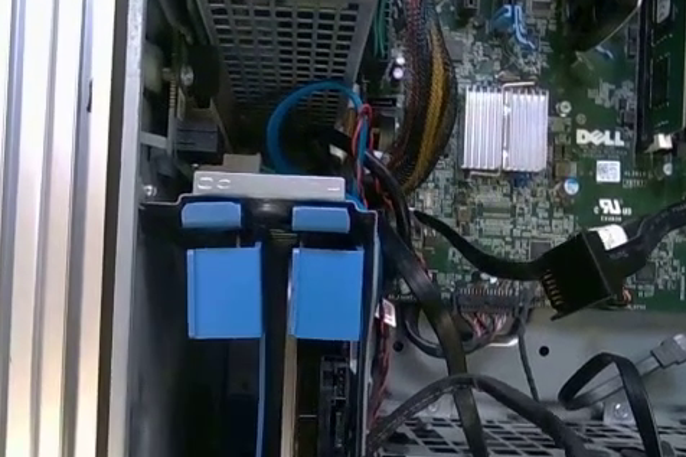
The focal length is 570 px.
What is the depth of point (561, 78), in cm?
30.2
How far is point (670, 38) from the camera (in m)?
0.282
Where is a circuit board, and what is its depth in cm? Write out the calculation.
Location: (603, 180)
Edges: (506, 256), (638, 64)
Size in pixels = √((638 − 506)² + (256 − 64)²) = 233 px
Actual size ≈ 12.6 cm
Distance from the camera = focal length × actual size / size in pixels = 570 × 12.6 / 233 = 30.8 cm
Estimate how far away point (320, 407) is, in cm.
17.1
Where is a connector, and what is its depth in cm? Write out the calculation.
Location: (577, 277)
Edges: (545, 291), (608, 258)
Size in pixels = √((608 − 545)² + (291 − 258)²) = 71 px
Actual size ≈ 1.4 cm
Distance from the camera = focal length × actual size / size in pixels = 570 × 1.4 / 71 = 11.2 cm
